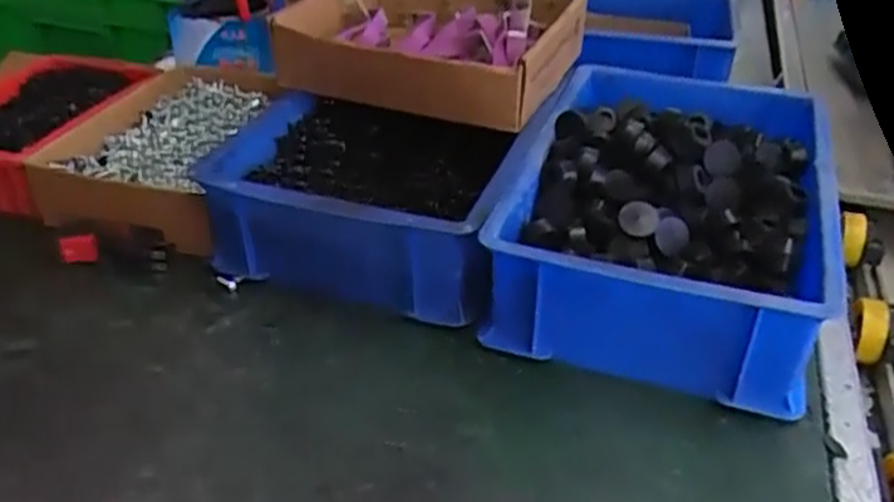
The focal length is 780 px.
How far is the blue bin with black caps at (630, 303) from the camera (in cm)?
56.1
